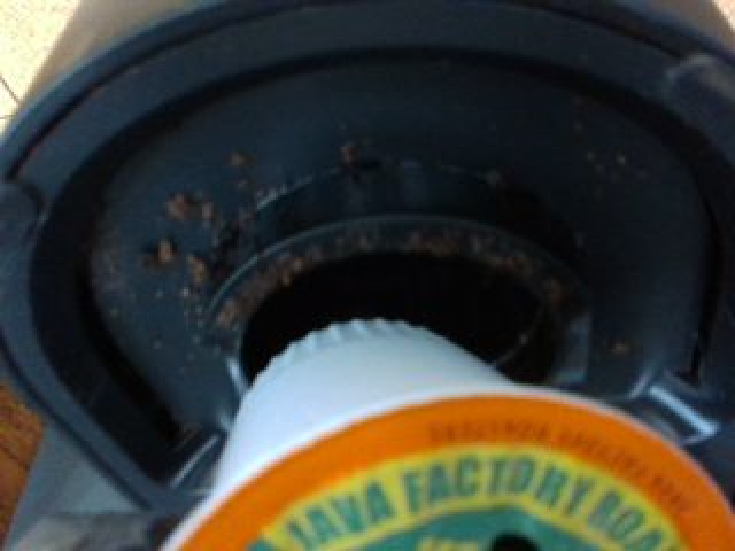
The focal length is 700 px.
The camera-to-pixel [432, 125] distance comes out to 0.085 meters.
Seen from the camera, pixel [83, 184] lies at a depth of 0.084 meters.
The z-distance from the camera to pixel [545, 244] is 0.090 meters.
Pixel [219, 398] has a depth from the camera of 0.129 meters.
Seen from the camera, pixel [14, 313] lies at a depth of 0.097 meters.
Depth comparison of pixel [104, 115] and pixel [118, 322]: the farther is pixel [118, 322].
